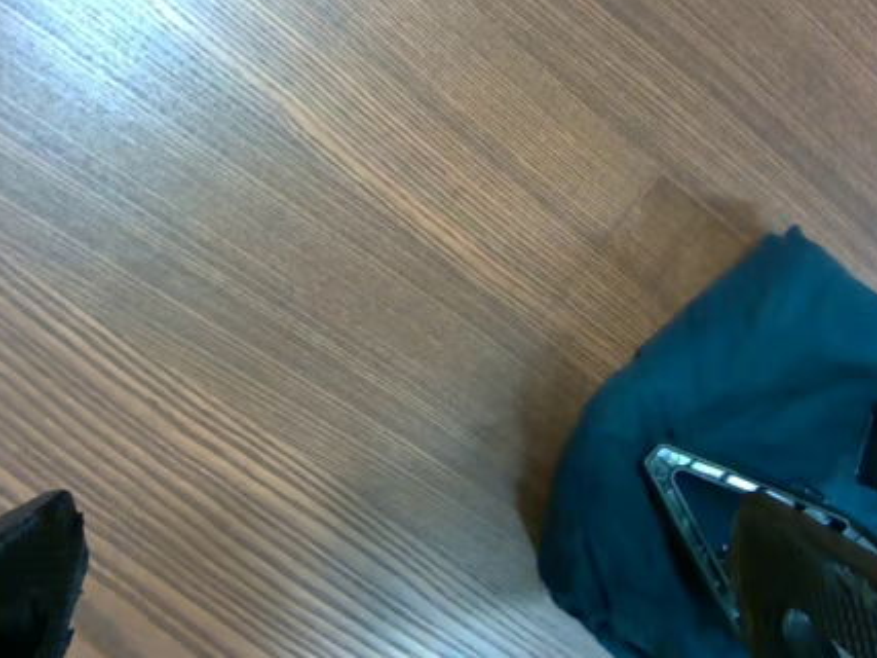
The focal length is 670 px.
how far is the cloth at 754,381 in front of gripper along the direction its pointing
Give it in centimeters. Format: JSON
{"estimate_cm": 18.7}
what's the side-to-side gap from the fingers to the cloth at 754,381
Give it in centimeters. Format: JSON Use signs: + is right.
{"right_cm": 15.9}
